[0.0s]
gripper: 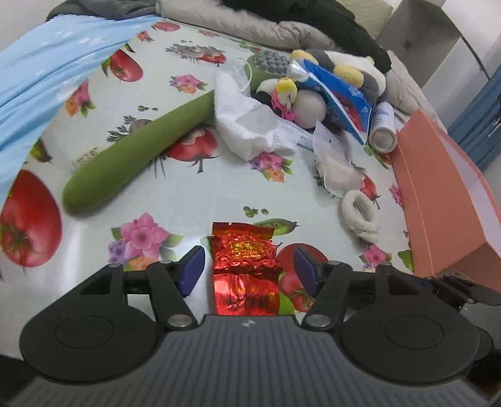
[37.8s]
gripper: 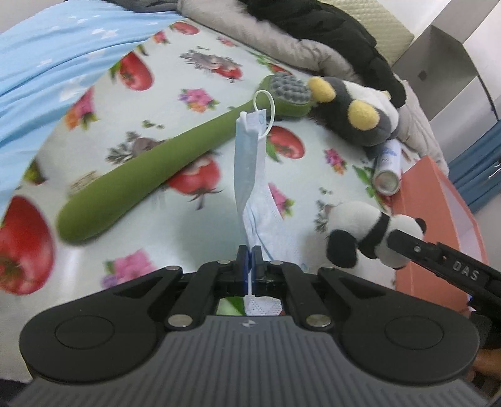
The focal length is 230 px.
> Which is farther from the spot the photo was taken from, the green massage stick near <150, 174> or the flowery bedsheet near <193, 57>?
The flowery bedsheet
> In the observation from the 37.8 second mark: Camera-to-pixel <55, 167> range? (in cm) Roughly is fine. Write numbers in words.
Fourteen centimetres
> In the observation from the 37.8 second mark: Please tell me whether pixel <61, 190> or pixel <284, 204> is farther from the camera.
Pixel <284, 204>
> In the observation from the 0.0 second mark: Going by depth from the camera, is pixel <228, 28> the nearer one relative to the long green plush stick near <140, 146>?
No
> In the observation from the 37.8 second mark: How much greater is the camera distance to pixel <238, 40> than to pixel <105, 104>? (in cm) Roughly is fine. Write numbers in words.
Thirty centimetres
